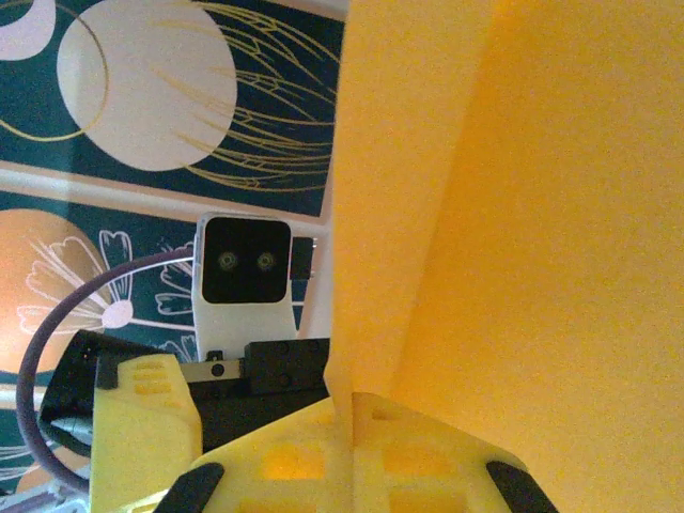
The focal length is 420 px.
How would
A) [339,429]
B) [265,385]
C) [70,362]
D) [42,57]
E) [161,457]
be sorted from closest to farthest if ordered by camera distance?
[339,429]
[161,457]
[265,385]
[70,362]
[42,57]

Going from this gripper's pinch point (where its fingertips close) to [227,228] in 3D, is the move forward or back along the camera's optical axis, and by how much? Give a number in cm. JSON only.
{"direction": "forward", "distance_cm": 10.2}

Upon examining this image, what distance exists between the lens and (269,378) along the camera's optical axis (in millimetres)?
193

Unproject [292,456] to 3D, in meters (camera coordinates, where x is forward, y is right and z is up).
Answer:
(0.071, -0.008, -0.033)

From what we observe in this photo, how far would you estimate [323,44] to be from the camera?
2.129ft

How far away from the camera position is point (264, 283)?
204mm

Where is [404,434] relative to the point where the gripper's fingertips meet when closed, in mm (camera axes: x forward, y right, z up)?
(-21, 9, 5)

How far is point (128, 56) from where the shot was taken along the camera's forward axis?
612 millimetres

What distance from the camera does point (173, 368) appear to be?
15.2 cm

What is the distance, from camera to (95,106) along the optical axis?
0.616 m

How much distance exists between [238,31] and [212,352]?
23.06 inches

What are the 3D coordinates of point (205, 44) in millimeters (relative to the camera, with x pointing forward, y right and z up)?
(623, -202, 323)

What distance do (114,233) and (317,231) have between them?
31.6 centimetres

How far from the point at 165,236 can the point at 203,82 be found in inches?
9.56

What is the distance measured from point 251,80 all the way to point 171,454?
63.0 cm

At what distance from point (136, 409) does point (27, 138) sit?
67.2 centimetres

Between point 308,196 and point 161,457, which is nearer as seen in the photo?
point 161,457

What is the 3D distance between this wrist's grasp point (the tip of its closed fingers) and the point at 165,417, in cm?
5.8

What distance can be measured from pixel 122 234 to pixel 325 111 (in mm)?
371

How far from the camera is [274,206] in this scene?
682 millimetres

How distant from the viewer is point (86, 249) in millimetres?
647

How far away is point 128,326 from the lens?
0.666m

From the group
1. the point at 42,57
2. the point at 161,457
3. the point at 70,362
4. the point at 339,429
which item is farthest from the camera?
the point at 42,57

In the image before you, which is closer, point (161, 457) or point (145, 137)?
point (161, 457)

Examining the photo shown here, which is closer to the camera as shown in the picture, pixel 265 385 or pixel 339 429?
pixel 339 429

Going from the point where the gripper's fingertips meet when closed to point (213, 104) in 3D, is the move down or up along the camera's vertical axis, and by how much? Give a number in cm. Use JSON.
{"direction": "up", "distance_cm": 27.4}

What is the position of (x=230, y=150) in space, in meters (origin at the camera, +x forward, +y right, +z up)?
(0.657, -0.173, 0.173)
